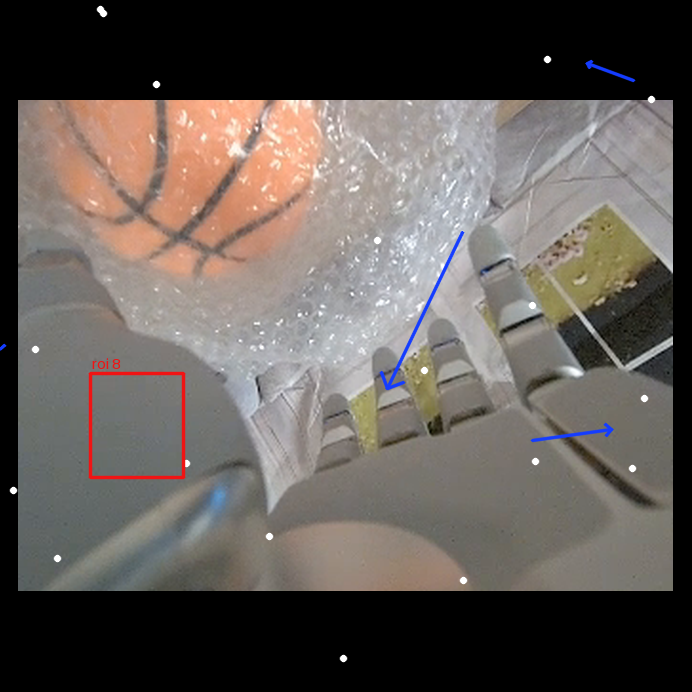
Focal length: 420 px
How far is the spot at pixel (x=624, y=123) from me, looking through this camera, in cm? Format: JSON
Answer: {"result_cm": 39.5}
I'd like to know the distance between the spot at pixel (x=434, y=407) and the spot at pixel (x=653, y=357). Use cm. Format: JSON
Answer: {"result_cm": 20.2}
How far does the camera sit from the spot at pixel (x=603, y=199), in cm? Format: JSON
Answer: {"result_cm": 39.2}
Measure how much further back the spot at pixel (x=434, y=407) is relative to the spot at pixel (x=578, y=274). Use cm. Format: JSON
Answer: {"result_cm": 6.9}
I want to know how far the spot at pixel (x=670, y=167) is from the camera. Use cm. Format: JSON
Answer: {"result_cm": 36.8}
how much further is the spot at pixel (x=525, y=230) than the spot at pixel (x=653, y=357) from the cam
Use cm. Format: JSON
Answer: {"result_cm": 7.6}
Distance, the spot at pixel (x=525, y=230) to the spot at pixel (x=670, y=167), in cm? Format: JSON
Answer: {"result_cm": 12.5}
